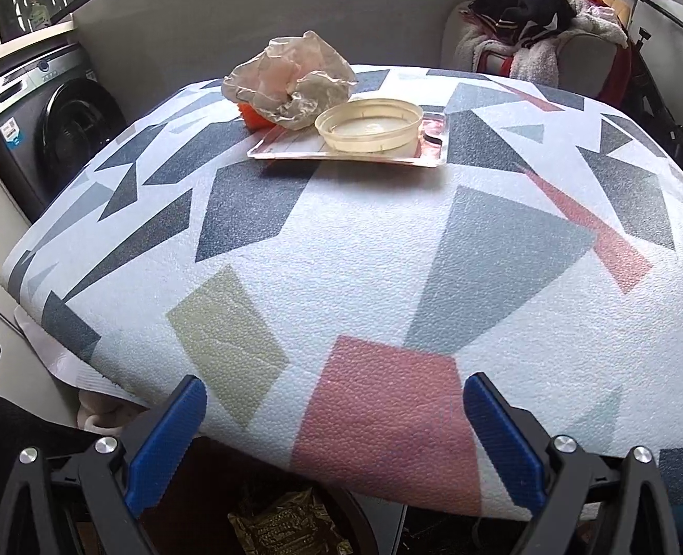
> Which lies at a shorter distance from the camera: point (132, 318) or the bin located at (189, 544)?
Point (132, 318).
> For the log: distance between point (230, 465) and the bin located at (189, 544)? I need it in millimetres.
130 millimetres.
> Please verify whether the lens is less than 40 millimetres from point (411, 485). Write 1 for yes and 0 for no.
0
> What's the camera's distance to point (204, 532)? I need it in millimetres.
288 millimetres.
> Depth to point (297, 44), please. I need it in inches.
10.7 inches.
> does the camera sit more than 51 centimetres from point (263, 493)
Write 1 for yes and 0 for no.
0
